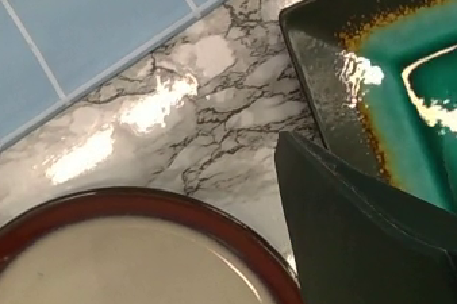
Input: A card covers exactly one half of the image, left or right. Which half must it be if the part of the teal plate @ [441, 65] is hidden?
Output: right
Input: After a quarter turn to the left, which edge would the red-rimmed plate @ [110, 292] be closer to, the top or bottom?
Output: bottom
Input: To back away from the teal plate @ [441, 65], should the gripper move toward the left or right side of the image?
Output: left
